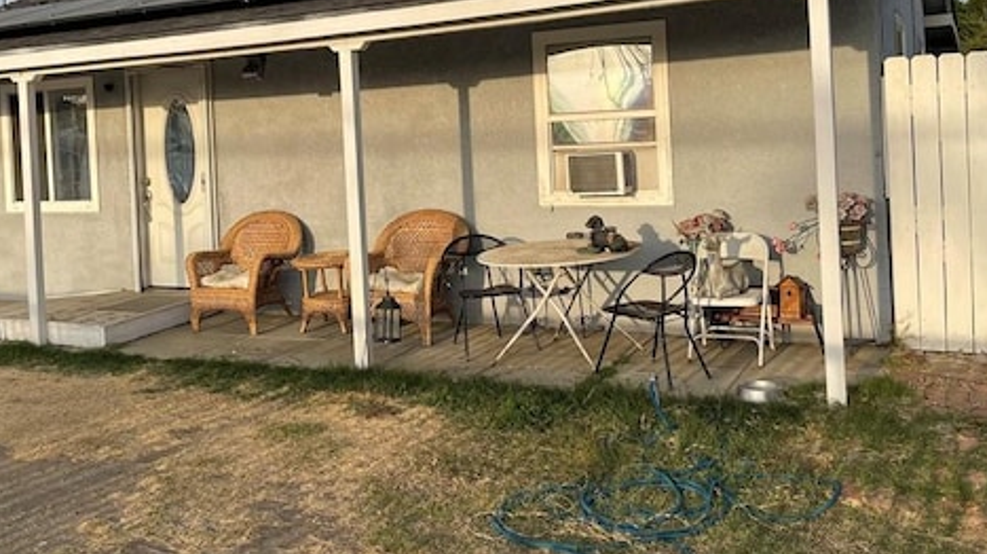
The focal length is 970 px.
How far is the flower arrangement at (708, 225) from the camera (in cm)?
651.2
